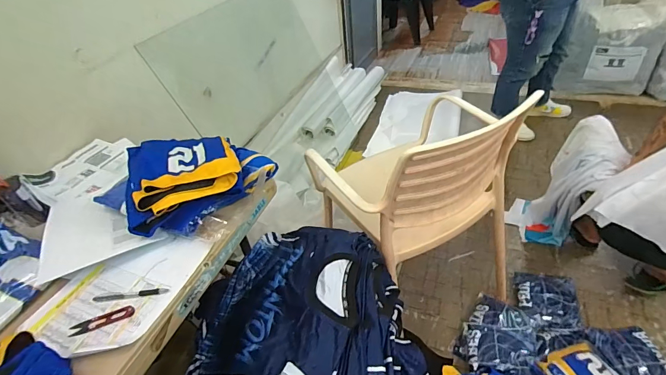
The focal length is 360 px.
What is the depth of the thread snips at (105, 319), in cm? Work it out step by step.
Opposite edges: (68, 335), (135, 310)
True size across the view ~ 11.9 cm
Apparent size = sqrt((135 - 68)**2 + (335 - 310)**2) = 72 px
Distance from the camera = focal length * true size / apparent size = 360 * 11.9 / 72 = 59.5 cm
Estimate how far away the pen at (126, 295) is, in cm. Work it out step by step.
Opposite edges: (92, 299), (169, 290)
True size across the view ~ 13.7 cm
Apparent size = sqrt((169 - 92)**2 + (299 - 290)**2) = 78 px
Distance from the camera = focal length * true size / apparent size = 360 * 13.7 / 78 = 63.2 cm
